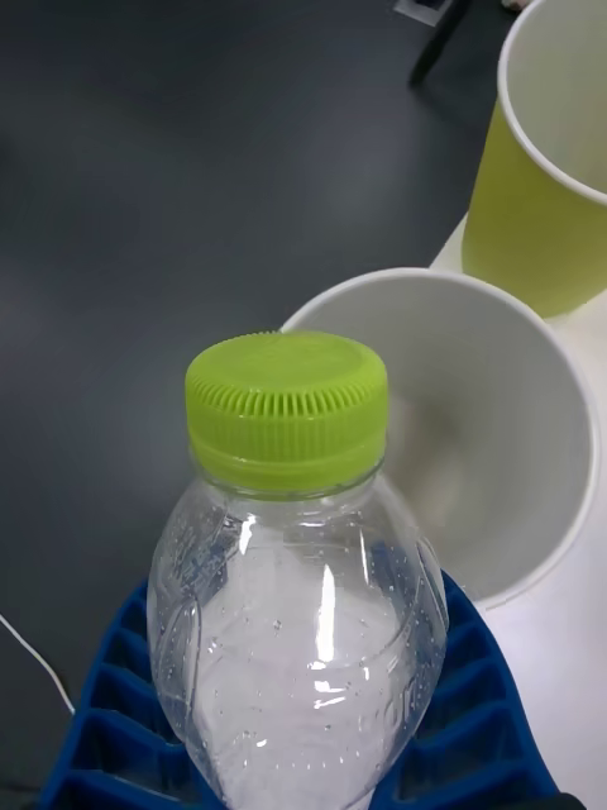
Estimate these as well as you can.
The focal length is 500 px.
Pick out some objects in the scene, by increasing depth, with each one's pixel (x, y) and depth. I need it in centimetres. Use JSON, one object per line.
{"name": "yellow-green cup", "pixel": [536, 225], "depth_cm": 38.0}
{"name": "white paper cup", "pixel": [493, 429], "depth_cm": 41.1}

